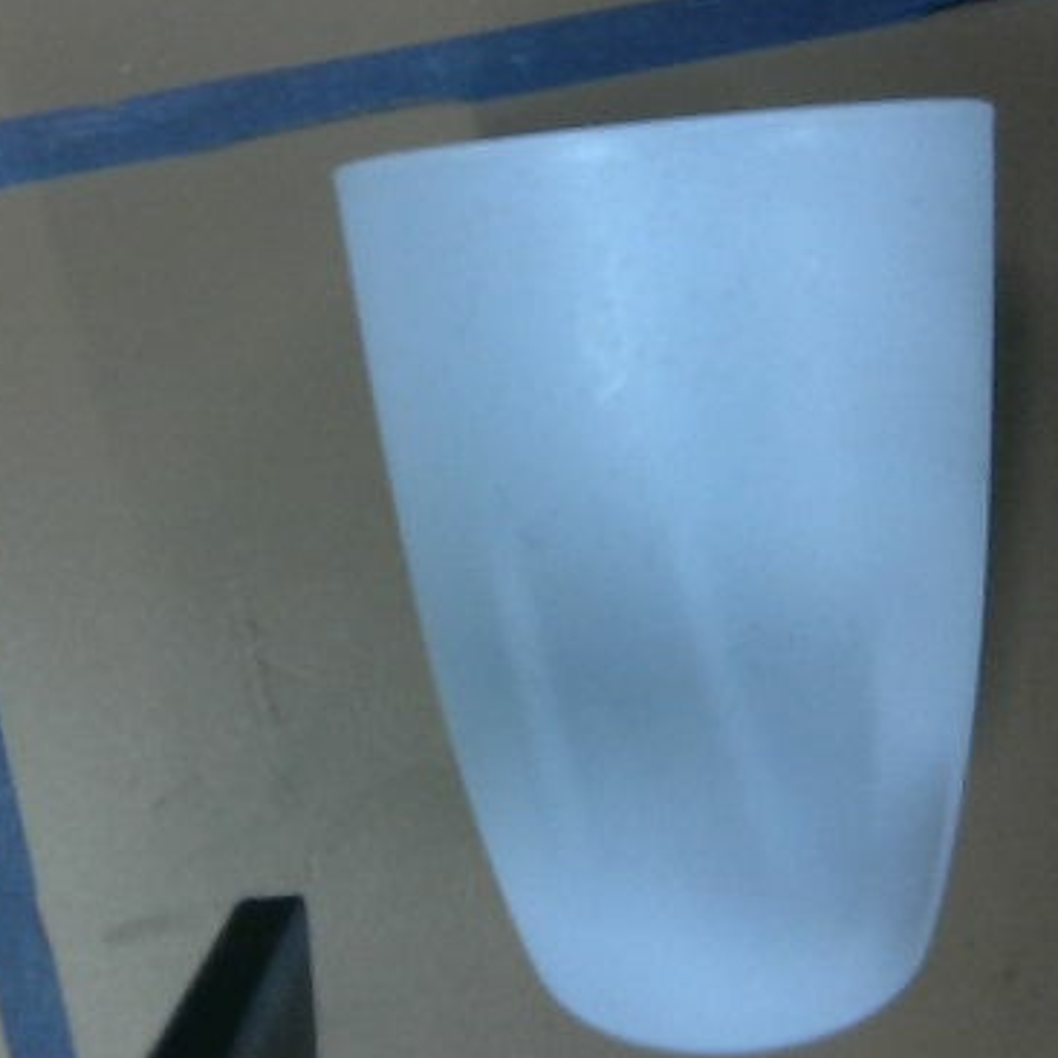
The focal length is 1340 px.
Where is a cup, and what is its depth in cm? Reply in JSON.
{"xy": [677, 354], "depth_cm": 13.1}
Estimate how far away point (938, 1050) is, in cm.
21.4
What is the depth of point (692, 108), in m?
0.201
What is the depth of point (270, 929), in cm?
13.7
